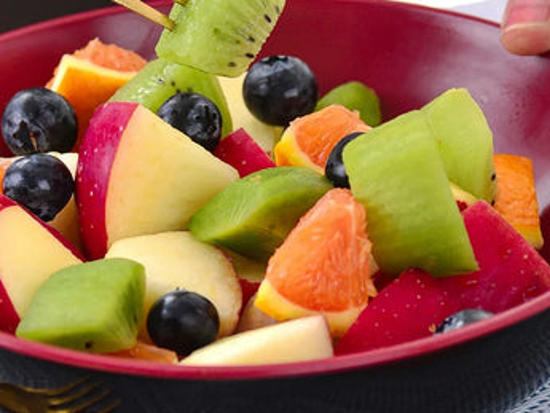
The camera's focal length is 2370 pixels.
Please report the distance between the lens and the kiwi slice on fork located at (227, 11). Report lengths in inches.
=> 23.0 inches.
What's the depth to the orange segment located at (321, 265)? Report lengths in inches.
=> Looks like 20.2 inches.
Quick one: depth of the green kiwi chunk located at (408, 198)? Report lengths in inches.
=> Its depth is about 20.5 inches.
what's the real distance the spot at (21, 268) to the green kiwi chunk located at (408, 198)
Report lengths in inches.
=> Looks like 3.4 inches.
Q: distance between the kiwi slice on fork located at (227, 11) and the orange segment located at (321, 265)? Report lengths in inches.
=> 3.7 inches
